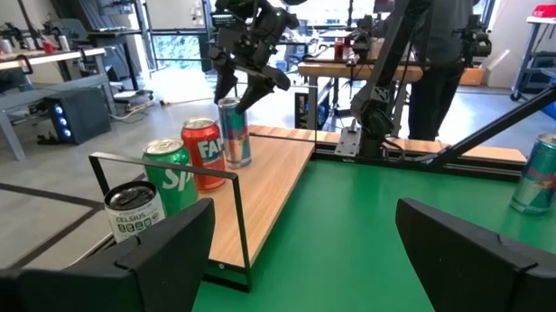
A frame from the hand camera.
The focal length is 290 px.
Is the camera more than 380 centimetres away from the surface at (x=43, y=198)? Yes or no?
no
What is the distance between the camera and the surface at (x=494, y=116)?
roughly 291 centimetres
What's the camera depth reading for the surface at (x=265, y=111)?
roughly 344 centimetres
